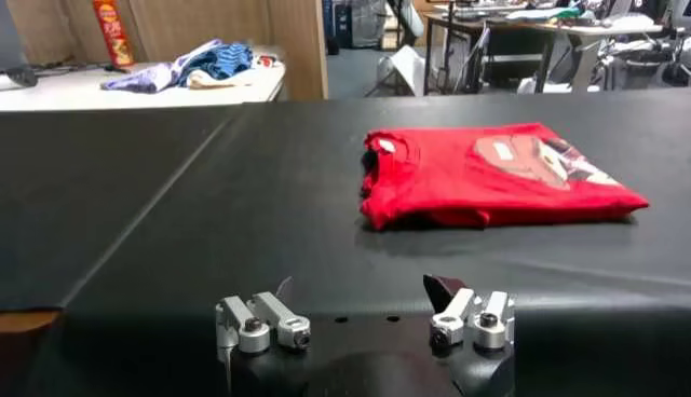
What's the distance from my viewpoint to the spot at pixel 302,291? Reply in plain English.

The spot at pixel 302,291 has a depth from the camera of 11.3 inches.

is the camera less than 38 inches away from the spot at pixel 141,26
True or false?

false

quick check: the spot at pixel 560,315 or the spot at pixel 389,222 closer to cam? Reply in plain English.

In the depth comparison of the spot at pixel 560,315 and the spot at pixel 389,222, the closer one is the spot at pixel 560,315.

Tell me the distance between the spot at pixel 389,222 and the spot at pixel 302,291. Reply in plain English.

Measured point to point, the spot at pixel 389,222 and the spot at pixel 302,291 are 4.9 inches apart.

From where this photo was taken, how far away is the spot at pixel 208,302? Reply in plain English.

The camera depth at the spot at pixel 208,302 is 11.0 inches.

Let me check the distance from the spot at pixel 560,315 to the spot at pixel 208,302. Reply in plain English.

The distance from the spot at pixel 560,315 to the spot at pixel 208,302 is 10.6 inches.

